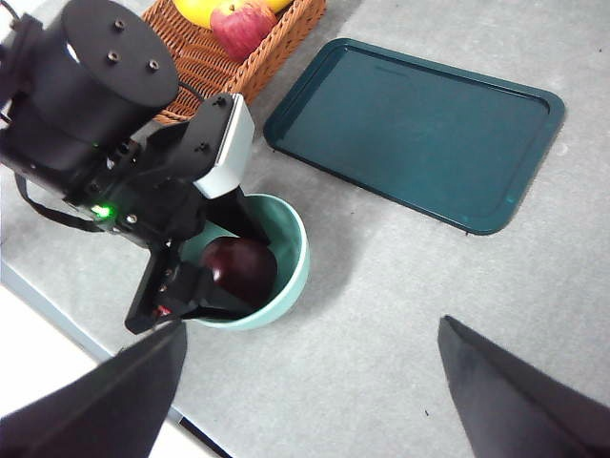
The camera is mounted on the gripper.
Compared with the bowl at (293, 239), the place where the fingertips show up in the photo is lower.
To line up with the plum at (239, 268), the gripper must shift left.
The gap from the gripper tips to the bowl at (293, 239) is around 248 mm.
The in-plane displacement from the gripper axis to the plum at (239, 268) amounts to 56 mm left and 74 mm down.
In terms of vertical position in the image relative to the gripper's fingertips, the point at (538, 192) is further up.
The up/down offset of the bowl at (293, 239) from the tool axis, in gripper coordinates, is 71 mm down.
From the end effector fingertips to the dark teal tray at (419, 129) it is 350 mm.
